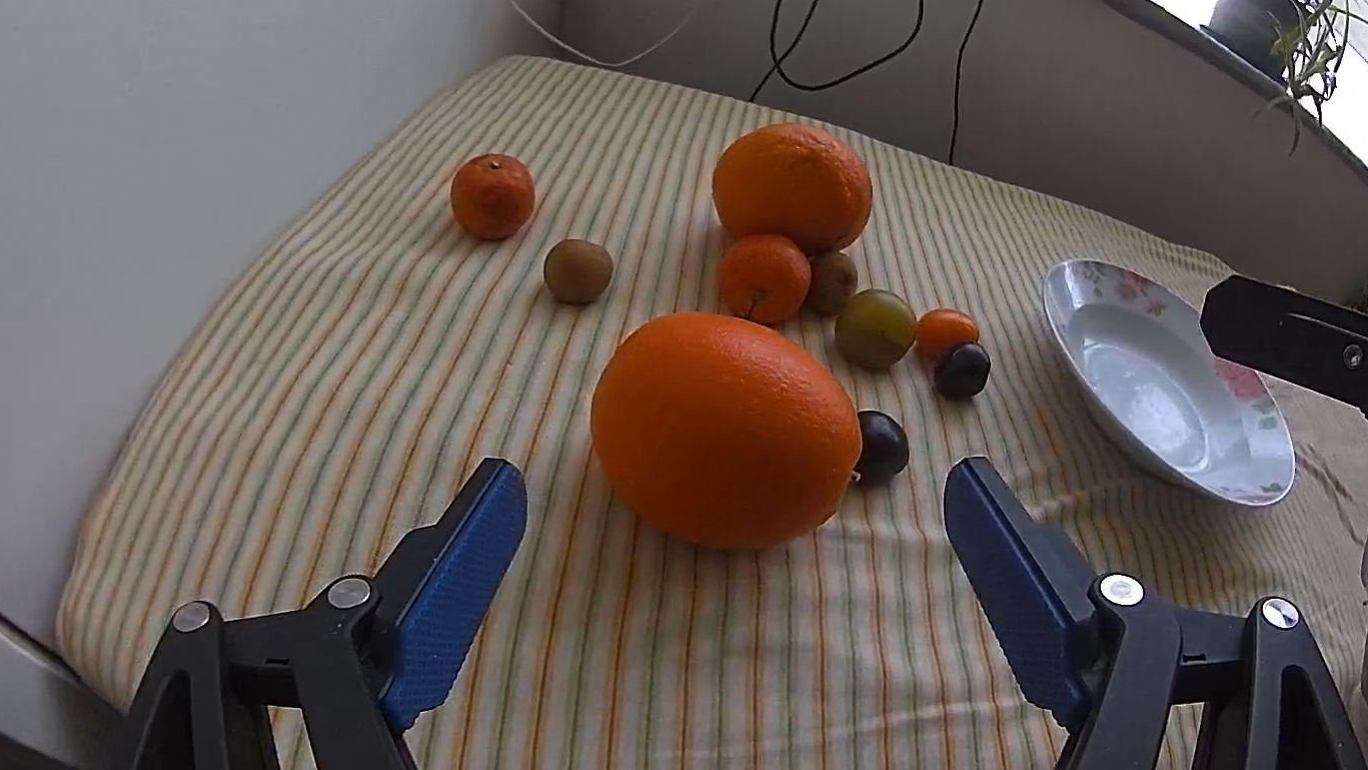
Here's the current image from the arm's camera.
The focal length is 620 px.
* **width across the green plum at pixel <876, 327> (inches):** 1.3
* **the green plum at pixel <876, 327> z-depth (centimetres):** 23.9
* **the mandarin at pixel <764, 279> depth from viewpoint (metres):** 0.244
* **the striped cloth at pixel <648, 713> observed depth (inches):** 5.1
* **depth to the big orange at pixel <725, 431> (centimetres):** 14.3
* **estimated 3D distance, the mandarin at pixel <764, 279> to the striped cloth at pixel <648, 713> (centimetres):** 16.4
